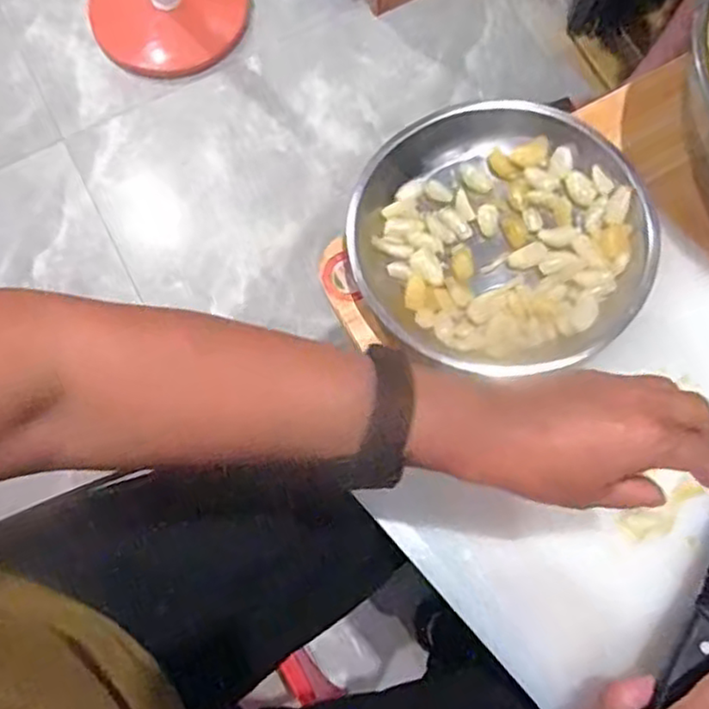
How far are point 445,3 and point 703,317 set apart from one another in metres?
0.964

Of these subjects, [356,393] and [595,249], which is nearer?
[356,393]

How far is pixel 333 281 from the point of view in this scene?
535 mm

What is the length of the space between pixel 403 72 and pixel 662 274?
2.680ft

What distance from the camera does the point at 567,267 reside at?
52.0 cm

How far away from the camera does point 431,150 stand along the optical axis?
21.89 inches

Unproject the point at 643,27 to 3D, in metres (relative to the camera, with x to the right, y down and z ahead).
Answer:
(0.478, -0.541, 1.146)

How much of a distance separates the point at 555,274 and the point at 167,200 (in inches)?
31.95

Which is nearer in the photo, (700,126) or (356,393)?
(356,393)

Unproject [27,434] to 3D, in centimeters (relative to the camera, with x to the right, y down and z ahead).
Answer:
(-12.5, 3.0, 26.4)

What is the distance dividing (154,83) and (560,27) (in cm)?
72.7

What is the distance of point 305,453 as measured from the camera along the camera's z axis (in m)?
0.318

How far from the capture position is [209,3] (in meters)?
1.280

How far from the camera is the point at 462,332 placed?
50.9 cm

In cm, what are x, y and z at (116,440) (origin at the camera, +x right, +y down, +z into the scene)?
(-9.8, 3.6, 28.5)

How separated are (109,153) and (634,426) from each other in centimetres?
107.6

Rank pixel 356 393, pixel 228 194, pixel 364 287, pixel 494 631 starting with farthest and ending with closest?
pixel 228 194 > pixel 364 287 > pixel 494 631 > pixel 356 393

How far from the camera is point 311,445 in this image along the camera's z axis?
0.317 meters

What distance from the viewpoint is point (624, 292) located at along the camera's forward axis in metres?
0.508

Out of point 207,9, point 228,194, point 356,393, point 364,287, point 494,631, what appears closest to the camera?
point 356,393

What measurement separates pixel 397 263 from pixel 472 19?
0.881 m

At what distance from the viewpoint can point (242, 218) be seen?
114.5 centimetres

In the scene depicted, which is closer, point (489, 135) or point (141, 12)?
point (489, 135)
